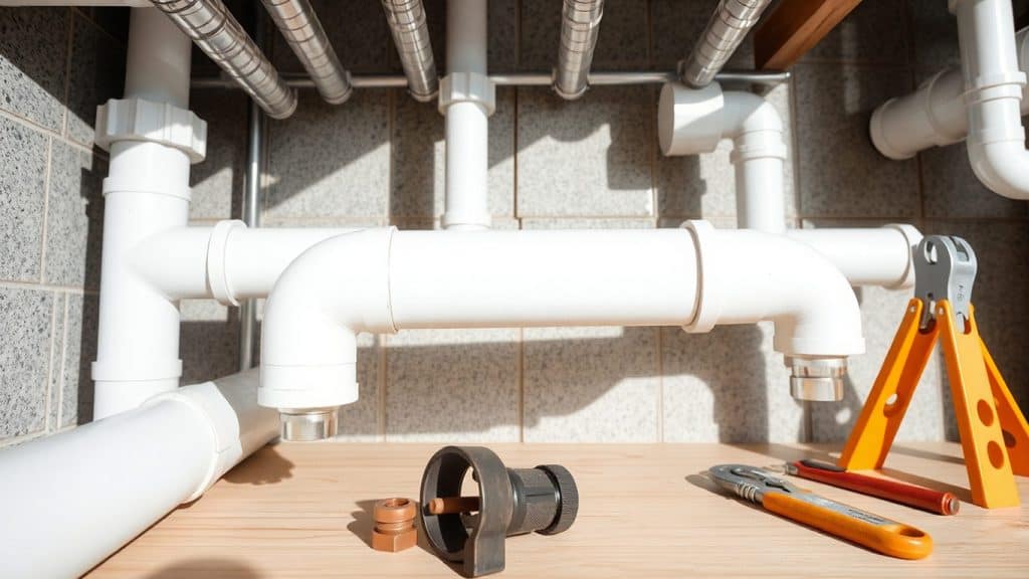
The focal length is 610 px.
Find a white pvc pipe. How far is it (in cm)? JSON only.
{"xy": [540, 293], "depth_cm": 48.2}
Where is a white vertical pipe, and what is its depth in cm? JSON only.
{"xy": [139, 218], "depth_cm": 55.2}
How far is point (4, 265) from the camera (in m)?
0.514
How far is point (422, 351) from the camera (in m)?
0.701
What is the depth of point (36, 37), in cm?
54.5
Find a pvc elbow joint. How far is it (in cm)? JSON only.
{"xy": [324, 329], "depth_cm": 46.2}
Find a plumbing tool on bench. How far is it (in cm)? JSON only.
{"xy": [823, 512], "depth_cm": 43.3}
